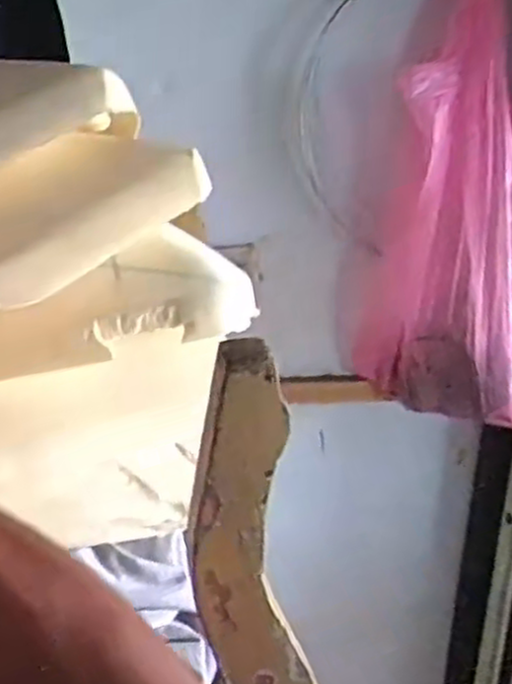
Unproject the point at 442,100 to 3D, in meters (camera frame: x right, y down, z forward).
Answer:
(0.198, -0.257, 0.839)

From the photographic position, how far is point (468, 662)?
1.15 m

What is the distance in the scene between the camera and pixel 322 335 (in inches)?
38.42

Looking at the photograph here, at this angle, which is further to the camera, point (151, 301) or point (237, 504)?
point (151, 301)

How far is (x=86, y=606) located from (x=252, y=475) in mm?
99

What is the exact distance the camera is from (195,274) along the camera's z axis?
22.97 inches

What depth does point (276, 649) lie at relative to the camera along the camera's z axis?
0.42 m

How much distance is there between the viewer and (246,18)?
88.3cm

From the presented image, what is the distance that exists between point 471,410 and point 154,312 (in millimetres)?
510

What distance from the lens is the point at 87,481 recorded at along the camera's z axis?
1.850 ft

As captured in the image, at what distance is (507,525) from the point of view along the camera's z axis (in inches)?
40.32

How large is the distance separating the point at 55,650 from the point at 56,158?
336 mm

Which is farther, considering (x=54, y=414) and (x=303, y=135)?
(x=303, y=135)

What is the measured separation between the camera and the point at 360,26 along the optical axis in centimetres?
84.6

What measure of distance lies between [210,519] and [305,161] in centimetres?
60.8

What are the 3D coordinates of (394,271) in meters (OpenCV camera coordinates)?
(0.163, -0.083, 0.926)

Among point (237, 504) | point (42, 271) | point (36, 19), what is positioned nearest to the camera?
point (237, 504)

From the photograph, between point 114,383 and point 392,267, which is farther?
point 392,267

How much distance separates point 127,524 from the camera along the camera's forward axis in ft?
1.91

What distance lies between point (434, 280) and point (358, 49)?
0.27 metres

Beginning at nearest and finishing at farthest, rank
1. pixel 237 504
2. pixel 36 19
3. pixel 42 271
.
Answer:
pixel 237 504
pixel 42 271
pixel 36 19

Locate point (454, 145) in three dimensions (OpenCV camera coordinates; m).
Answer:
(0.213, -0.211, 0.848)

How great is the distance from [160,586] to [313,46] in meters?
0.61
